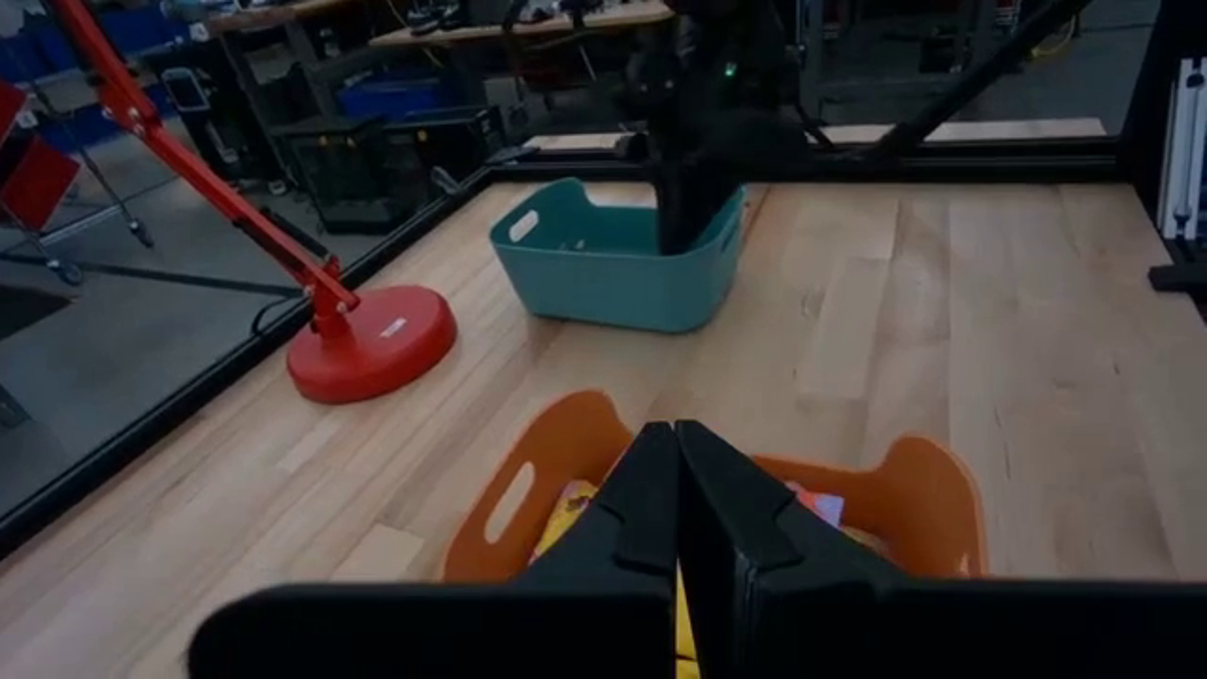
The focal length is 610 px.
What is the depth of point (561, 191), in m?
0.576
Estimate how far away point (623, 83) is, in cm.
39.2
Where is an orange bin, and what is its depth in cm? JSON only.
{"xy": [911, 498], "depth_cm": 27.5}
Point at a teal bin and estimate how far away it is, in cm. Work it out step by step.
Location: (562, 253)
Edges: (494, 249), (737, 261)
Span in pixels = √((737 - 494)² + (261 - 249)²) = 243 px
True span ≈ 19.9 cm
Depth = focal length · true span / span in pixels = 610 · 19.9 / 243 = 50.0 cm
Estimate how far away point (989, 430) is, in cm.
36.5
